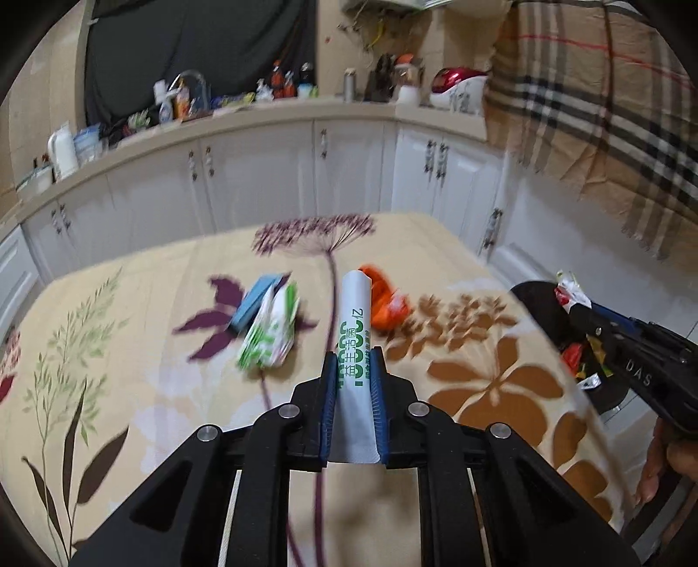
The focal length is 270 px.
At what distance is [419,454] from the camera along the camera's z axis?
0.062m

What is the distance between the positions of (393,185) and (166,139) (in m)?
0.984

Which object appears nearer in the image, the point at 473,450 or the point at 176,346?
the point at 473,450

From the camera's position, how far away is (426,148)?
830 millimetres

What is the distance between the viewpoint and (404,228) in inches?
14.30

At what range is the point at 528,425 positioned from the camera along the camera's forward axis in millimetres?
149

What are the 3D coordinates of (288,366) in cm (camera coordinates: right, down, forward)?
(-4.9, 5.5, 19.4)

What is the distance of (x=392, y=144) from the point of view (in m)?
1.015

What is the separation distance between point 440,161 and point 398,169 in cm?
31.6

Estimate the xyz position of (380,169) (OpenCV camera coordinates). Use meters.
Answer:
(0.119, -0.540, 1.080)

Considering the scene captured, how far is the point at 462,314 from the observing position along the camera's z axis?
0.777 feet

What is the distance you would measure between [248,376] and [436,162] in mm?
873

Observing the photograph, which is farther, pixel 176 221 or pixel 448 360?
pixel 176 221

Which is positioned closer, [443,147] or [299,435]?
[299,435]

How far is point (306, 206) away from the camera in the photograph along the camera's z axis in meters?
1.093

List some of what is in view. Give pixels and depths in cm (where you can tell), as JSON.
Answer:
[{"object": "green-white crumpled packet", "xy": [271, 333], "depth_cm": 18.6}, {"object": "floral tablecloth", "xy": [130, 348], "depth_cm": 19.0}, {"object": "blue box", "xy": [258, 301]}, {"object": "orange plastic bag", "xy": [385, 301], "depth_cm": 21.1}]

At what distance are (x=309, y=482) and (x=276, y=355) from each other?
0.088m

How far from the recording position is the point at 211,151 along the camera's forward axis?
796 mm
